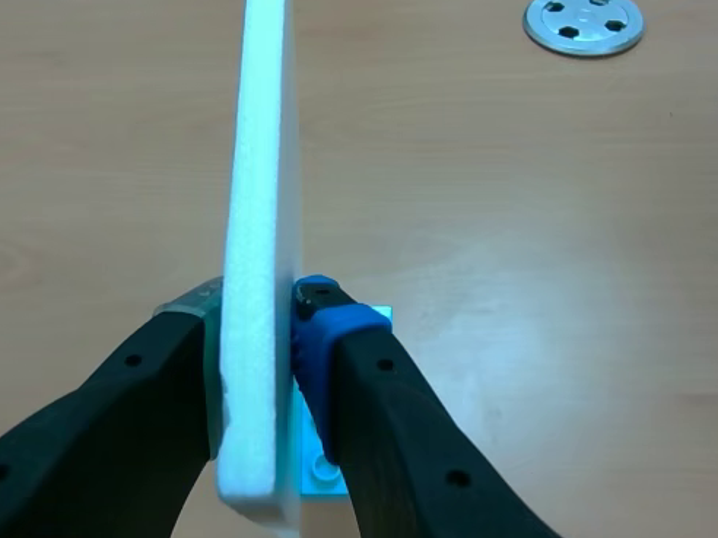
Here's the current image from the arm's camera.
Need depth of the spot at (209,410) from the camera. Reply in plain English. Answer: The distance from the camera to the spot at (209,410) comes out to 10.3 cm.
Need depth of the spot at (556,82) from the camera. Reply in plain English. Answer: The distance from the camera to the spot at (556,82) comes out to 37.6 cm.
Need depth of the spot at (476,381) from the camera. Reply in plain English. Answer: The distance from the camera to the spot at (476,381) comes out to 26.6 cm.
Need depth of the spot at (199,301) from the camera. Reply in plain English. Answer: The distance from the camera to the spot at (199,301) comes out to 10.7 cm.
Need depth of the spot at (472,108) from the camera. Reply in plain English. Answer: The distance from the camera to the spot at (472,108) comes out to 36.5 cm.
